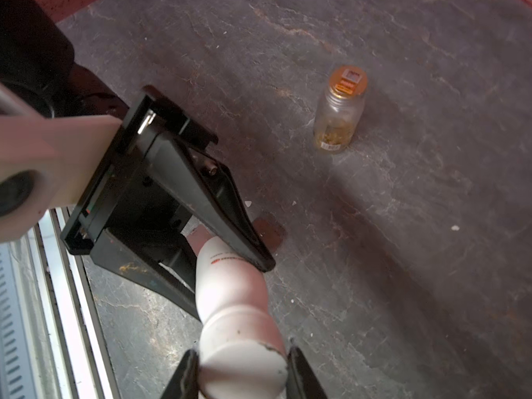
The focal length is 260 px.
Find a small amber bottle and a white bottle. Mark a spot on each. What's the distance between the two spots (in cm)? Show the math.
Small amber bottle: pixel (341, 101), depth ≈ 27.0 cm
White bottle: pixel (242, 376), depth ≈ 8.7 cm
Difference in the image plane ≈ 19.1 cm
Depth difference = 27.0 - 8.7 = 18.3 cm
Total distance = √(difference in the image plane² + depth difference²) = √(19.1² + 18.3²) = 26.5 cm
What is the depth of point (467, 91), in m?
0.347
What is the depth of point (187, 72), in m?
0.432
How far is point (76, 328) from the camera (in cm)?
33.6
